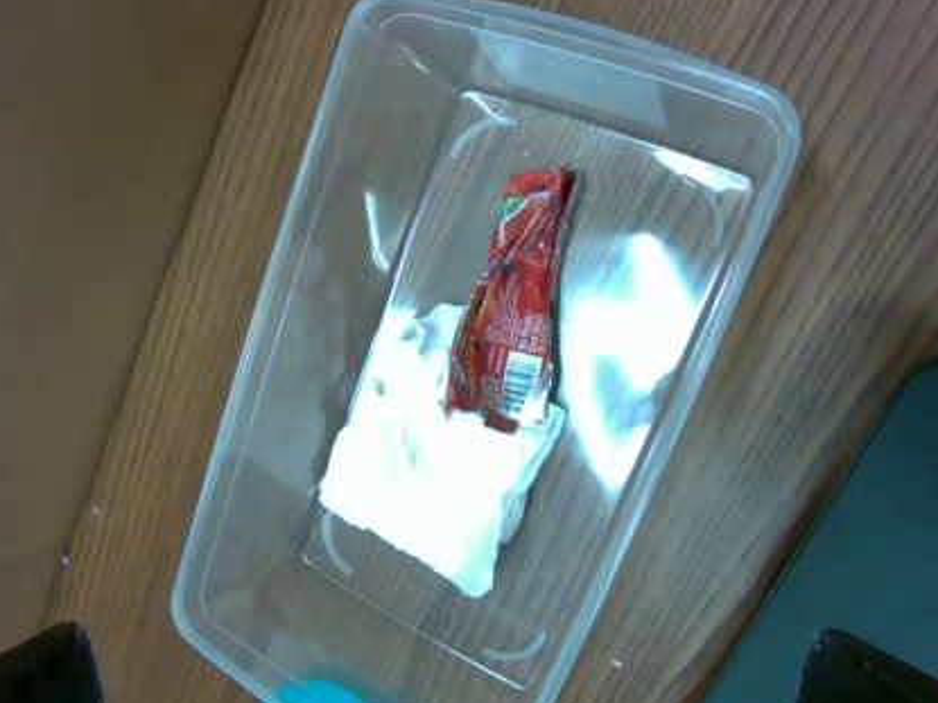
How far must I translate sideways so my jaws align with the white napkin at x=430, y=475? Use centimeters. Roughly is fine. 1 cm to the left or so.
Do I correct left or right to get aligned with the red wrapper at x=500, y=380? The red wrapper? right.
From the fingertips, how far forward (along the gripper axis) is the red wrapper? Use centimeters. Roughly is fine. 26 cm forward.
